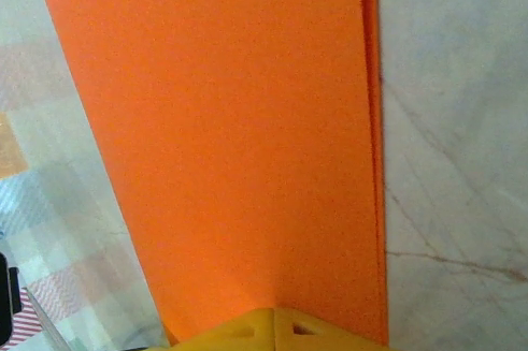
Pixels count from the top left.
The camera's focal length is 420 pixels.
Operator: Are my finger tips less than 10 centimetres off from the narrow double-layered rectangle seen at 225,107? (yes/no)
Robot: Yes.
